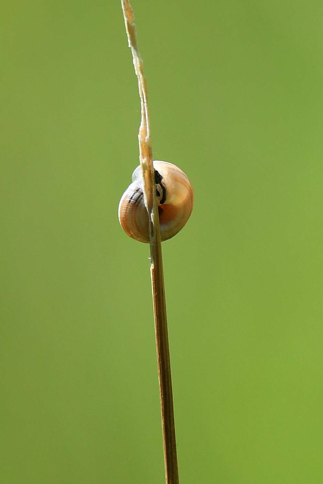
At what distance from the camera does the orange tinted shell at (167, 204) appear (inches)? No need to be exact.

roughly 4 inches

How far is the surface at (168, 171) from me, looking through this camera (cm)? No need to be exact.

roughly 10 centimeters

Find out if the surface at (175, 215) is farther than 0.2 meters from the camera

no

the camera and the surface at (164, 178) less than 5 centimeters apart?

no

